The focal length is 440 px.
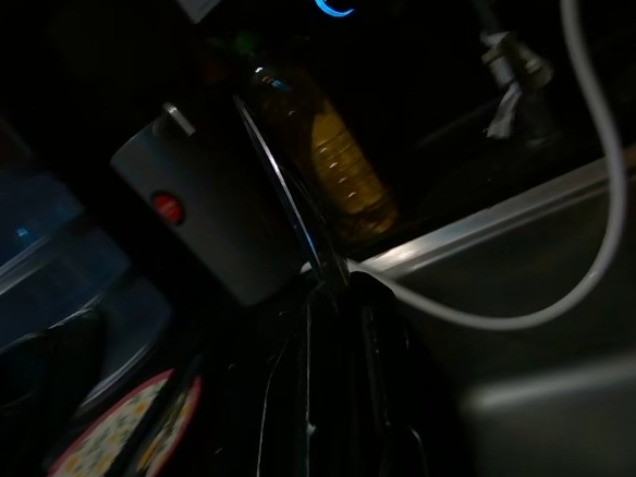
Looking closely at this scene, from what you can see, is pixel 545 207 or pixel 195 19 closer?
pixel 545 207

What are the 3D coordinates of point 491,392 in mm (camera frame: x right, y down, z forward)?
(176, 156, 450)

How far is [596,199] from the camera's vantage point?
1.168ft

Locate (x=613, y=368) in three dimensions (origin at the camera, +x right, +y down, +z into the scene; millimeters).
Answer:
(267, 118, 403)

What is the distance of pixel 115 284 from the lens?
603 millimetres

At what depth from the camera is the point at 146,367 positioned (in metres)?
0.58

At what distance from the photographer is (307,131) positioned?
18.07 inches

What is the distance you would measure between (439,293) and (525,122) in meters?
0.18

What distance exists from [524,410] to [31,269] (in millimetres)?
574

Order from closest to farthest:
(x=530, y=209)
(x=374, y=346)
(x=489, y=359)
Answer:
(x=374, y=346)
(x=530, y=209)
(x=489, y=359)

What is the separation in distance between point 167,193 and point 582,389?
45.0cm

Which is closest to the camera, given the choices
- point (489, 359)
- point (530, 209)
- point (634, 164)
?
point (634, 164)

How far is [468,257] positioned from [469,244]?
1.3cm

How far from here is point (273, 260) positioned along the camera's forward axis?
1.614 ft

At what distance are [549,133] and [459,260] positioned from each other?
5.46 inches

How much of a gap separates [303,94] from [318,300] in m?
0.38

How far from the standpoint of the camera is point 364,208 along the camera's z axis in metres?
0.48

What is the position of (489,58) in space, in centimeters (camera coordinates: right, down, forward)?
(14.7, -15.5, 37.3)

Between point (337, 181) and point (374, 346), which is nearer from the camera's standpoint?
point (374, 346)

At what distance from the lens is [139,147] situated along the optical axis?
447 millimetres

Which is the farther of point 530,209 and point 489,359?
point 489,359

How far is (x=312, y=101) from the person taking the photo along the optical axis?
437 millimetres

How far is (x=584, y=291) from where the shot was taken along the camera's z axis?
0.35 metres
